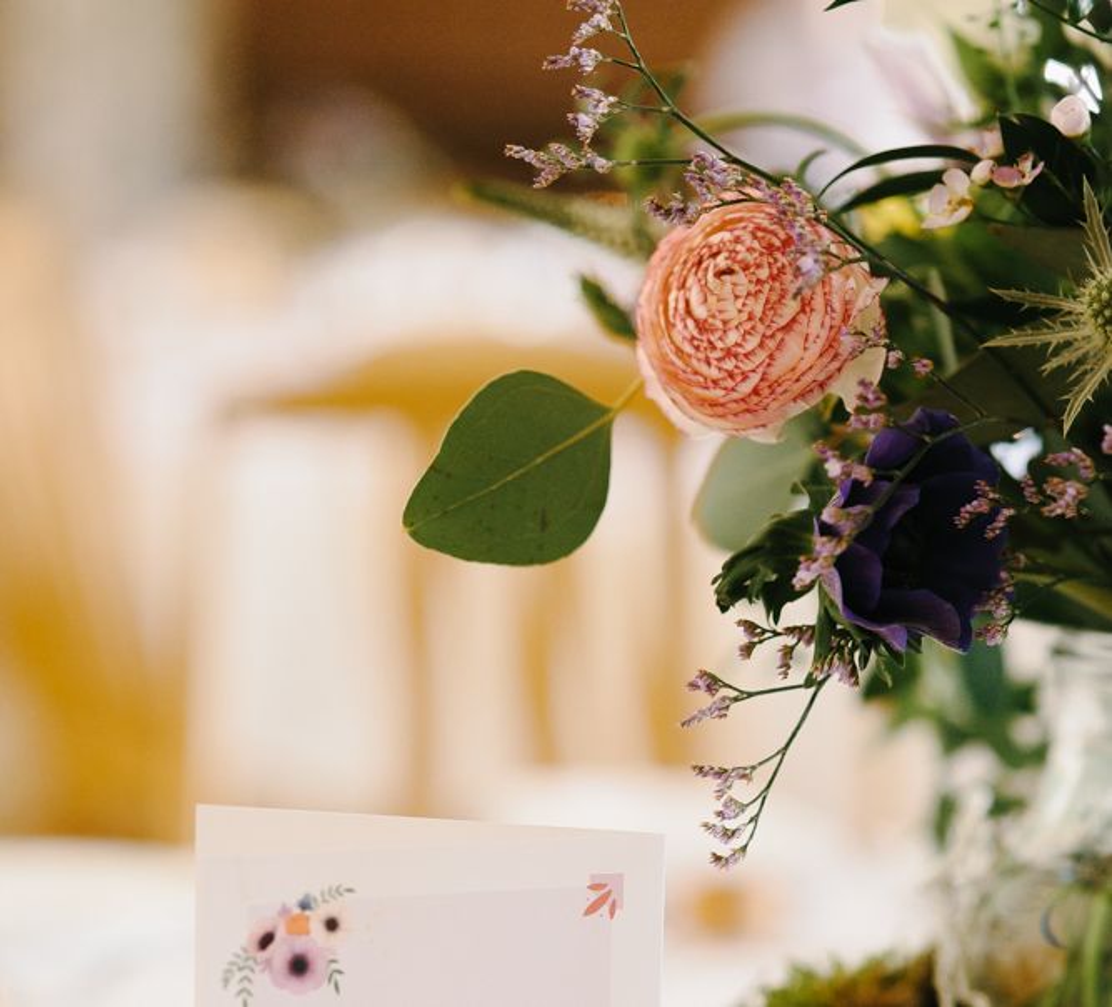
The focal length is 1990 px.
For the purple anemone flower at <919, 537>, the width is two inches.
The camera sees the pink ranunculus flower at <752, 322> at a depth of seventeen inches.
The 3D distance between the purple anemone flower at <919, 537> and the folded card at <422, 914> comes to five inches.
